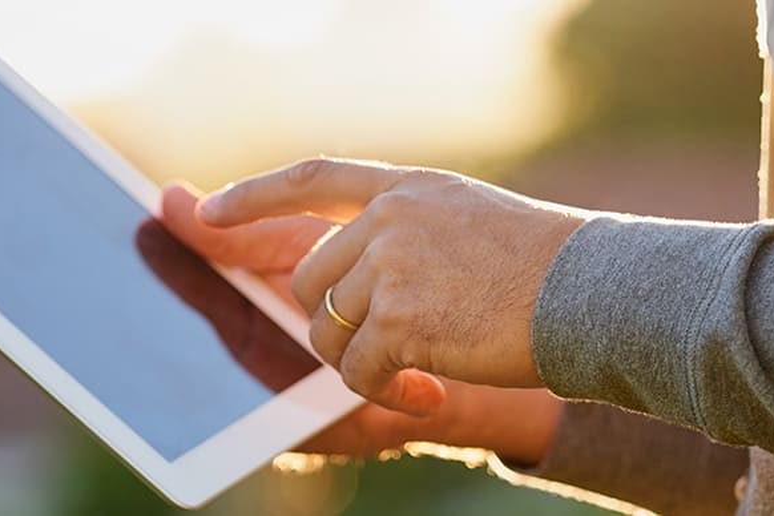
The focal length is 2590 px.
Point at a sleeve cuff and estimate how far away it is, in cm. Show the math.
Pixel: (633, 310)
Opposite edges: (555, 392), (717, 225)
Span in the image = sqrt((717 - 555)**2 + (392 - 225)**2) = 233 px
Real span ~ 7.9 cm
Depth = focal length * real span / span in the image = 2590 * 7.9 / 233 = 87.8 cm
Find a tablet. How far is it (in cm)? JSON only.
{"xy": [59, 258], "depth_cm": 106.2}
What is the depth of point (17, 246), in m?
1.052
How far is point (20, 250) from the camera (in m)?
1.050
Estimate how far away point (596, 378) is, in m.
0.880
